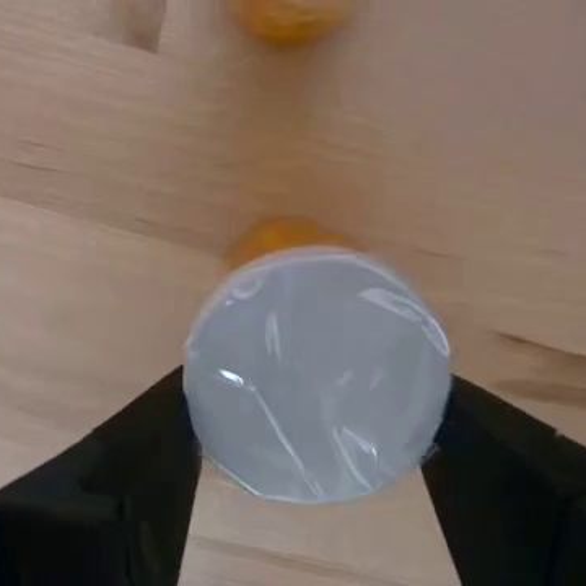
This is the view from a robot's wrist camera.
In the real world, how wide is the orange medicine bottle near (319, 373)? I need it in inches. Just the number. 1.8
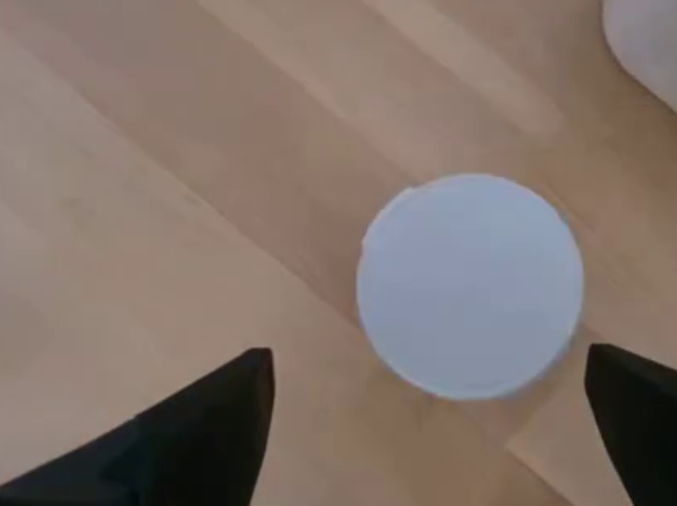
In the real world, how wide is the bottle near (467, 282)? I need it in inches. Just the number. 1.7
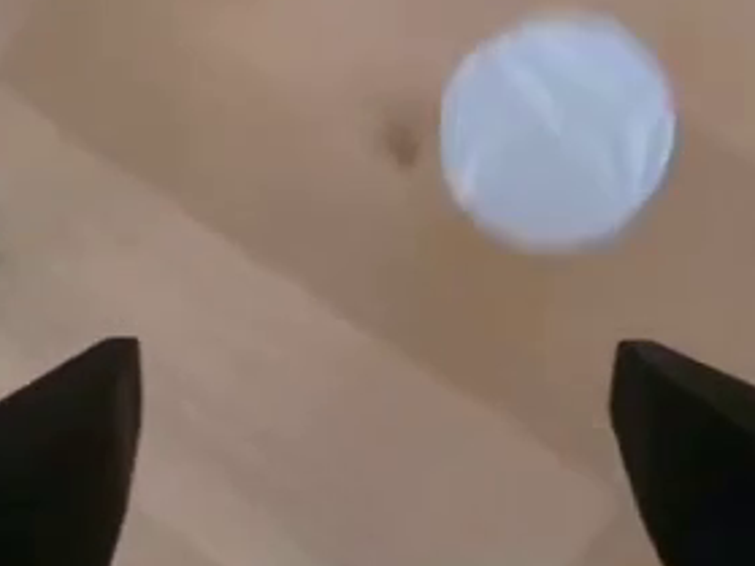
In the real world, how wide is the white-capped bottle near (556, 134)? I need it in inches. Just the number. 1.7
